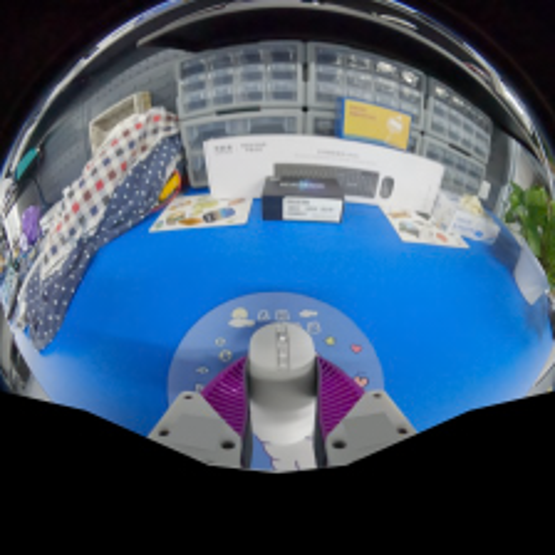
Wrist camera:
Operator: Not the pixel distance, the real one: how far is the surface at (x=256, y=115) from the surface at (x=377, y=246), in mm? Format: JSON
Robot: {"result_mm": 364}
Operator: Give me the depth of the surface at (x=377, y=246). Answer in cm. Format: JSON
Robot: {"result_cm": 33.1}
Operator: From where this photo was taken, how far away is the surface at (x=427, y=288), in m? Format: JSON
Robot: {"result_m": 0.265}
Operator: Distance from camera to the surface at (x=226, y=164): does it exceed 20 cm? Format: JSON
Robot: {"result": true}
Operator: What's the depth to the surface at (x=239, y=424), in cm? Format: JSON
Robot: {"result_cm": 7.7}
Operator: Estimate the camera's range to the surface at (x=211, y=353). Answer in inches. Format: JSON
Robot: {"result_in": 8.1}
